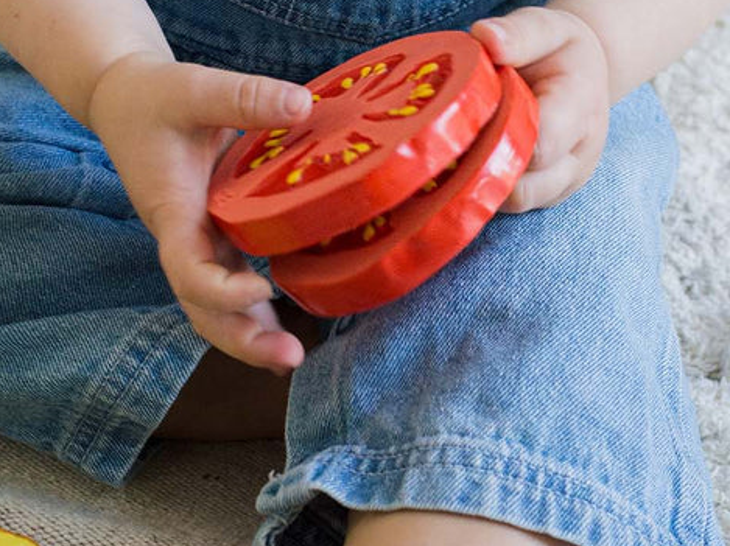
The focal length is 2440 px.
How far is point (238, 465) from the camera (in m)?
0.670
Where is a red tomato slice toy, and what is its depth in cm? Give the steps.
Location: (357, 142)
Opposite edges: (223, 229), (487, 58)
Span in pixels = √((487 − 223)² + (229 − 58)²) = 315 px
Actual span ≈ 7.3 cm
Distance = focal length × actual span / span in pixels = 2440 × 7.3 / 315 = 56.5 cm
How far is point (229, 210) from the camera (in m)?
0.574
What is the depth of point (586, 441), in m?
0.591
